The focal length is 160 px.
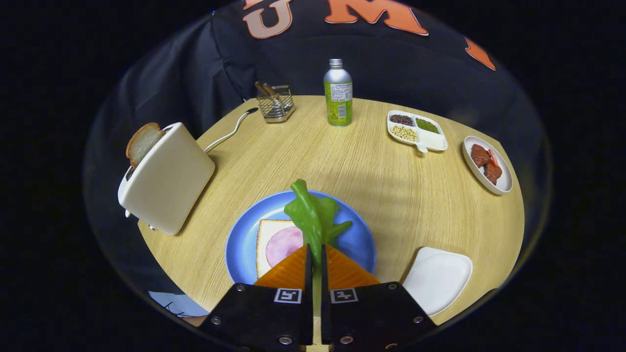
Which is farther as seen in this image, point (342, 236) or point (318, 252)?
point (342, 236)

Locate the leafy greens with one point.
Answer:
(313,215)

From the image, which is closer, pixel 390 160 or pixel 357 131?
pixel 390 160

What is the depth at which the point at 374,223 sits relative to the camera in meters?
0.223

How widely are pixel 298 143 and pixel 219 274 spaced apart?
353mm

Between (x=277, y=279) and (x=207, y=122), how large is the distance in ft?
3.363

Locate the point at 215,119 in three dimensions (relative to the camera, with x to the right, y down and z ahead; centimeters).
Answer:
(-61.5, -43.5, 74.8)

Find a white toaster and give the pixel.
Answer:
[168,179]

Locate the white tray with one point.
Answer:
(437, 276)

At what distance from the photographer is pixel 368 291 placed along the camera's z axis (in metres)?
0.062

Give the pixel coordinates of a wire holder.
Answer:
(276, 103)

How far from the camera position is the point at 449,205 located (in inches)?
8.43

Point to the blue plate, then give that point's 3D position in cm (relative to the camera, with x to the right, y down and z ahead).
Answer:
[239,244], at (-11.7, 10.8, 20.3)

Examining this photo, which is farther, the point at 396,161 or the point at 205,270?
the point at 396,161

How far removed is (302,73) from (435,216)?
76.8 cm

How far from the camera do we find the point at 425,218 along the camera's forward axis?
8.34 inches

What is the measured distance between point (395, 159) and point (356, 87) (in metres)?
0.445

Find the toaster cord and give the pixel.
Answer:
[224, 137]

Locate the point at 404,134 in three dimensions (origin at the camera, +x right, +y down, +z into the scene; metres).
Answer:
(0.203, -0.129, 0.321)

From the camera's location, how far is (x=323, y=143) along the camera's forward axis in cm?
35.4

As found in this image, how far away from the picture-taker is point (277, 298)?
5.7 cm

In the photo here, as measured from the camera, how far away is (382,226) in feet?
0.715

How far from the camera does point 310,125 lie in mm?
408
